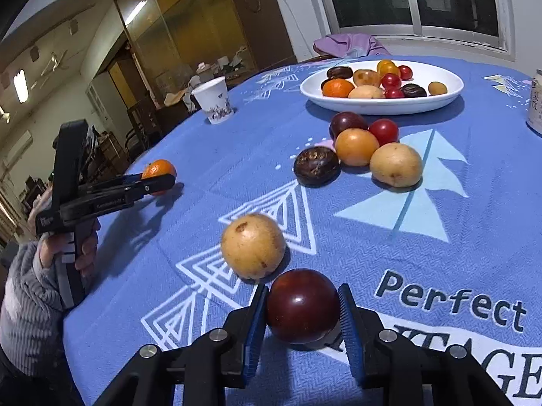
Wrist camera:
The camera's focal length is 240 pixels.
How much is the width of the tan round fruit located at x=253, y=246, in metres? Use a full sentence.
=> The span of the tan round fruit located at x=253, y=246 from edge to edge is 0.04 metres.
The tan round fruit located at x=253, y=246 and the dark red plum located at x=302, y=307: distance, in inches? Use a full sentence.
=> The straight-line distance between the tan round fruit located at x=253, y=246 and the dark red plum located at x=302, y=307 is 2 inches.
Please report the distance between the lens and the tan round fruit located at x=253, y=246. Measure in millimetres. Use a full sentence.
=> The range from the camera to the tan round fruit located at x=253, y=246 is 145 millimetres.
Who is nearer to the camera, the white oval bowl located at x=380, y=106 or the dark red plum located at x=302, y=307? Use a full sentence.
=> From the camera's viewpoint, the closer of the white oval bowl located at x=380, y=106 and the dark red plum located at x=302, y=307 is the dark red plum.
